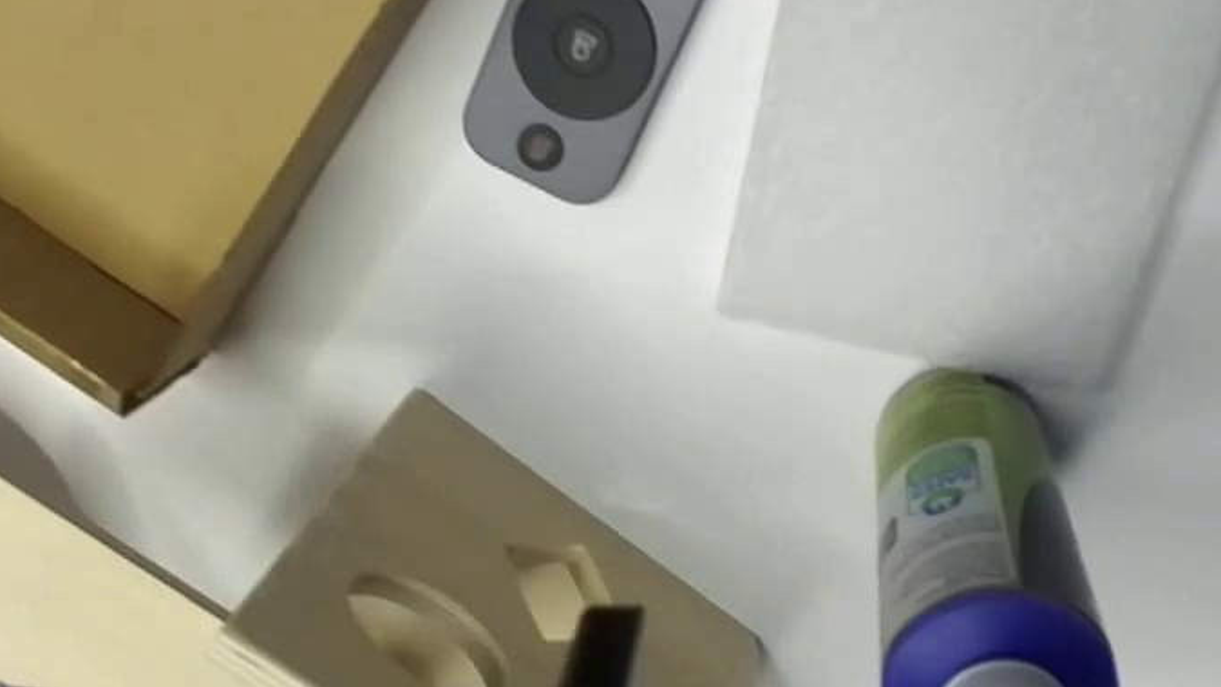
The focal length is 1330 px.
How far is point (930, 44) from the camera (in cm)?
34.7
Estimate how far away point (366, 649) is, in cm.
31.2
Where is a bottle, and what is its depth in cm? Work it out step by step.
Position in the image: (995, 655)
Edge pixels: (884, 651), (1108, 646)
Size in the image = sqrt((1108 - 884)**2 + (651 - 646)**2) = 224 px
True size ~ 4.7 cm
Depth = focal length * true size / size in the image = 1330 * 4.7 / 224 = 27.9 cm
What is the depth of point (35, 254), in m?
0.380
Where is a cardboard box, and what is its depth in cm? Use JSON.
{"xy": [38, 49], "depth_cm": 36.7}
